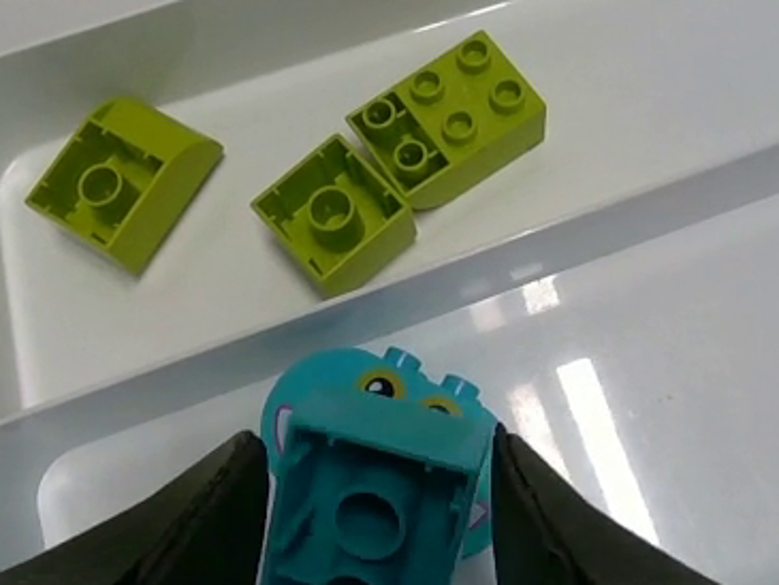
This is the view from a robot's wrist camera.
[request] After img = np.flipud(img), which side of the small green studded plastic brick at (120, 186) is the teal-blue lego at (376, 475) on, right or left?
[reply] Right
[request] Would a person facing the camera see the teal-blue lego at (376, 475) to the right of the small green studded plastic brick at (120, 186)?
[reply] No
